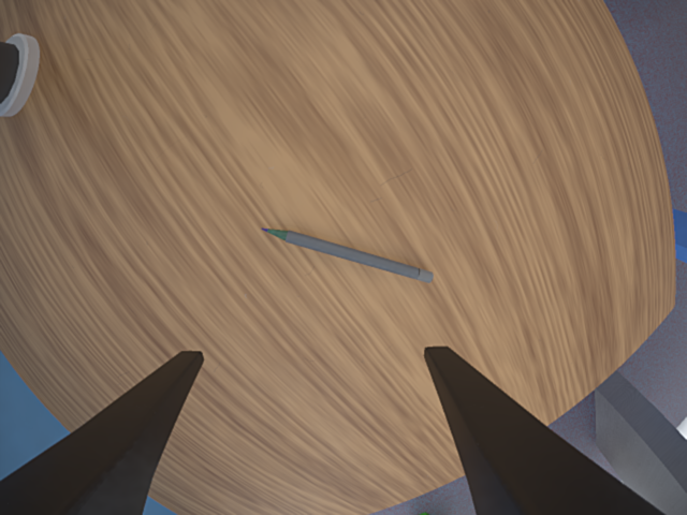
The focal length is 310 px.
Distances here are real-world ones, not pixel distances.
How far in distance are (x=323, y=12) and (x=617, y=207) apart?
1.064 ft

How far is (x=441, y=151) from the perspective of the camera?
20.9cm

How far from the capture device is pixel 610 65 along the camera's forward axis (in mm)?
181

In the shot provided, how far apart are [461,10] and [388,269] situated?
8.42 inches

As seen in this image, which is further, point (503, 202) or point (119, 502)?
point (503, 202)

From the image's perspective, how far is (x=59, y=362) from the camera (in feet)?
0.843

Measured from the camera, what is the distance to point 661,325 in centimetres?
112.6

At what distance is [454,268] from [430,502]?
6.344 feet

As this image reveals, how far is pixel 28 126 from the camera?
173mm

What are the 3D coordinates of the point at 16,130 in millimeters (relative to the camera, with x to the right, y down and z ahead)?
(-340, -132, 172)

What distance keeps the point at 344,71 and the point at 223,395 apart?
0.989 ft

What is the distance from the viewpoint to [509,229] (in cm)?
22.9

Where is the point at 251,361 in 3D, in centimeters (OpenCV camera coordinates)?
(-8.1, 9.2, 25.7)

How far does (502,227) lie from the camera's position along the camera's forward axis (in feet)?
0.751

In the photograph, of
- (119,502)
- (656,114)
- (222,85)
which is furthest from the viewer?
(656,114)

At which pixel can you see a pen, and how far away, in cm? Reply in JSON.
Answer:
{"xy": [352, 254], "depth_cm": 22.1}

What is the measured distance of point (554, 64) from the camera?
185 mm

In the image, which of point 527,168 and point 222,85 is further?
point 527,168
